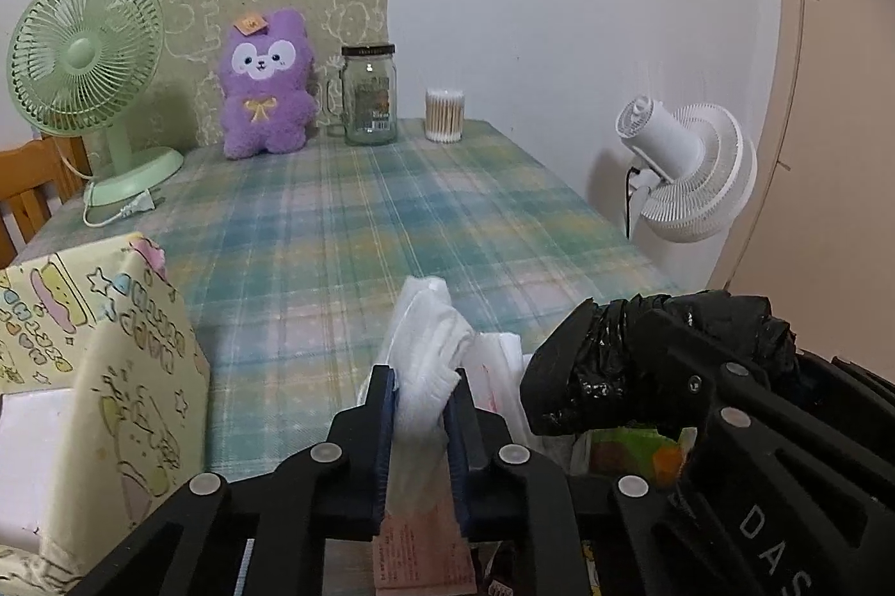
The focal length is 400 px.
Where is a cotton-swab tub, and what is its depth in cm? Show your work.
Position in the image: (443, 114)
Opposite edges: (424, 115), (464, 117)
Size in pixels = √((464 - 424)² + (117 - 115)²) = 40 px
Physical size ≈ 5.6 cm
Depth = focal length · physical size / size in pixels = 400 · 5.6 / 40 = 56.0 cm
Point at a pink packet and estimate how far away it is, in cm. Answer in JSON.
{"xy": [423, 558], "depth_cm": 12.6}
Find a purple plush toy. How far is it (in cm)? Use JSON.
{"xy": [266, 85], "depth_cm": 45.4}
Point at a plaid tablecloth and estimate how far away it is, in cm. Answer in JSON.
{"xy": [378, 213], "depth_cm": 36.3}
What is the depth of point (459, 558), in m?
0.126
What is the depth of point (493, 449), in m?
0.081
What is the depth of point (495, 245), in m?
0.318
